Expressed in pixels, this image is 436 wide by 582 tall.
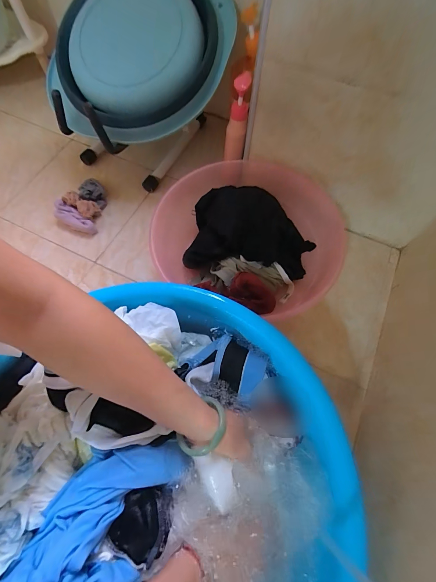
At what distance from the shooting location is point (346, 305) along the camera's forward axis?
57.2 cm

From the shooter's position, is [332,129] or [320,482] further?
[332,129]

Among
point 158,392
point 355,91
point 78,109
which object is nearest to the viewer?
point 158,392

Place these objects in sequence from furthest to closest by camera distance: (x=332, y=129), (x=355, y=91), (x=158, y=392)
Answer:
(x=332, y=129) → (x=355, y=91) → (x=158, y=392)

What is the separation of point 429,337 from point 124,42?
3.112 ft

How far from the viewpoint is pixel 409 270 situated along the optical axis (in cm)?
57.0

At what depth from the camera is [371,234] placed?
642mm

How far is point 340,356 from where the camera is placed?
532 mm

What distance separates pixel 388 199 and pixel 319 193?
16.4cm

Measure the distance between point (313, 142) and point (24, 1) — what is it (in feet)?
2.872

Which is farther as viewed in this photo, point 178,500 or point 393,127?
point 393,127

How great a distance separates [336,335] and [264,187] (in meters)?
0.345

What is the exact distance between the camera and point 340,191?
23.08 inches

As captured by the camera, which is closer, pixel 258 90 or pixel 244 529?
pixel 244 529

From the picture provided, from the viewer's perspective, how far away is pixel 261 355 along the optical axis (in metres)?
0.380

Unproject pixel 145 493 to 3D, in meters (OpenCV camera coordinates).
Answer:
(-0.084, 0.235, 0.313)

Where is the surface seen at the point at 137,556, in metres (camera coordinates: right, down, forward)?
(-0.086, 0.283, 0.287)

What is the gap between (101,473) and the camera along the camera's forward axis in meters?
0.311

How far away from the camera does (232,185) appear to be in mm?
584

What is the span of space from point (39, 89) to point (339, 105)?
0.906 metres

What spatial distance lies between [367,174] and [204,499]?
617 millimetres

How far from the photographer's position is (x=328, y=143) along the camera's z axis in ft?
1.662

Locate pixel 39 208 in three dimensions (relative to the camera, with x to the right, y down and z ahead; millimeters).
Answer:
(-452, -208, 682)
